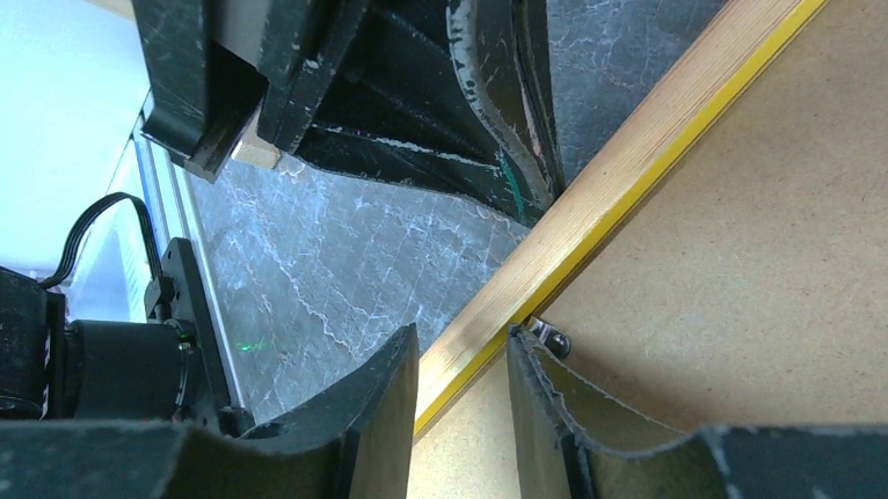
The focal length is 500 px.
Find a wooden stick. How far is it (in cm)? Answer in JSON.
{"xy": [751, 28], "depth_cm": 11.4}
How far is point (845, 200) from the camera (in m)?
0.106
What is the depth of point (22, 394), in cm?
23.0
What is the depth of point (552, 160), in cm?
13.3
